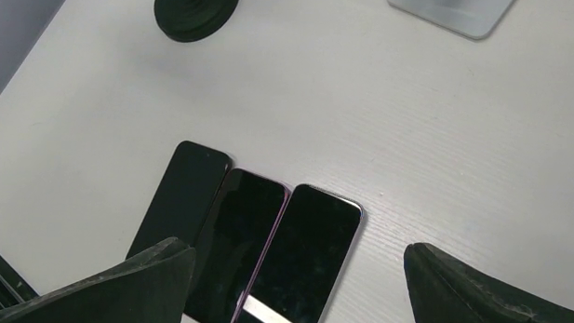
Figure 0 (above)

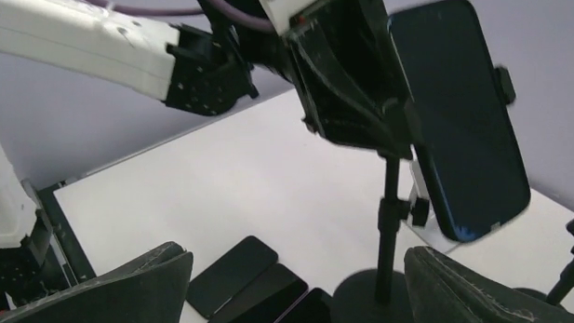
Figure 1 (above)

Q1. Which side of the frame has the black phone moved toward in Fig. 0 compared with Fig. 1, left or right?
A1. left

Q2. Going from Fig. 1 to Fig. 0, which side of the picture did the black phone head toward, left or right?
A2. left

